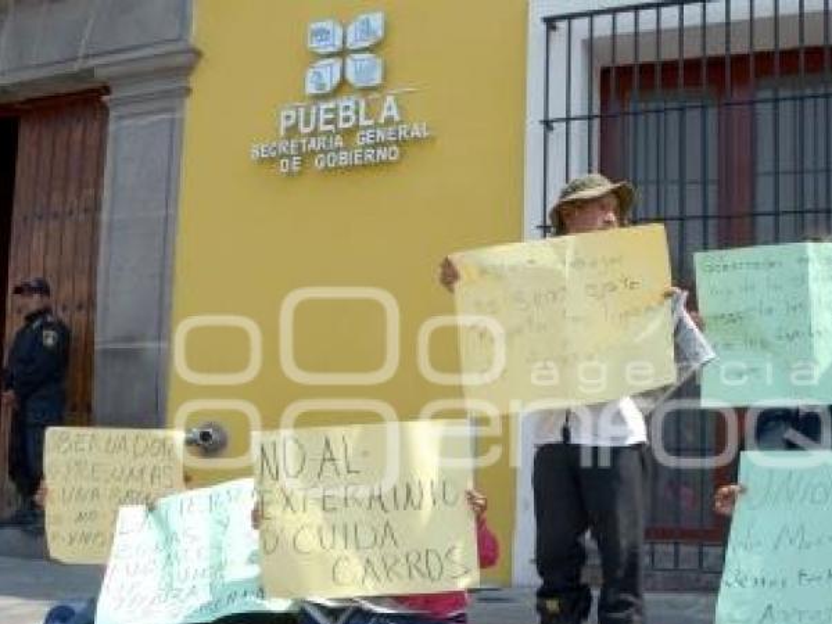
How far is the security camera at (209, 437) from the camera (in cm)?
614.1
